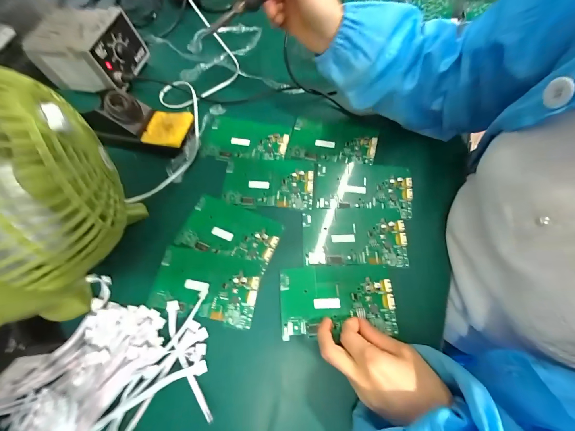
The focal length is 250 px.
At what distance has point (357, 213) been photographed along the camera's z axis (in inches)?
13.75

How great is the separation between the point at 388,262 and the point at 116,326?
32.9cm

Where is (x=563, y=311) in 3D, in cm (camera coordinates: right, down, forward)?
(17.8, 6.2, 16.4)

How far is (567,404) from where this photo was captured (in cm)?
17.4

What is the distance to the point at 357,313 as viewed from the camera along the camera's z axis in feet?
0.977

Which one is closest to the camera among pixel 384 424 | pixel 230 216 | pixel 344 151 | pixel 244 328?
pixel 384 424

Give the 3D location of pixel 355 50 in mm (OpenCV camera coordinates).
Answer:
(81, -195, 301)

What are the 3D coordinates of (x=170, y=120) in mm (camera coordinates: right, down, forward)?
(-185, -149, 402)

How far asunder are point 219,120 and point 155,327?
0.321 meters

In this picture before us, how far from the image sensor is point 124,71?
452mm

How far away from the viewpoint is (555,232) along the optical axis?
0.176 meters

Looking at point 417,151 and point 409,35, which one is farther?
point 417,151

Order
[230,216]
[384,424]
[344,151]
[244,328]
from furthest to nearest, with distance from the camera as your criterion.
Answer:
1. [344,151]
2. [230,216]
3. [244,328]
4. [384,424]

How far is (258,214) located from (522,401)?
33.7cm

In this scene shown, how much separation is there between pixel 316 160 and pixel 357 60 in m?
0.139

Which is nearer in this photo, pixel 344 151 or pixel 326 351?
pixel 326 351

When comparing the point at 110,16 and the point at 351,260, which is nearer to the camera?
the point at 351,260

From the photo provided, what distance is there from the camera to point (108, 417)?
261mm

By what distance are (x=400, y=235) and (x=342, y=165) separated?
131mm

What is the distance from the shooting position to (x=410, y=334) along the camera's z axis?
0.925ft

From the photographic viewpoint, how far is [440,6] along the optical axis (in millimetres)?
446

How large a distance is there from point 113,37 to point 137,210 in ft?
1.020

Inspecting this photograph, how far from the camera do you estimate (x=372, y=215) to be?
347 mm
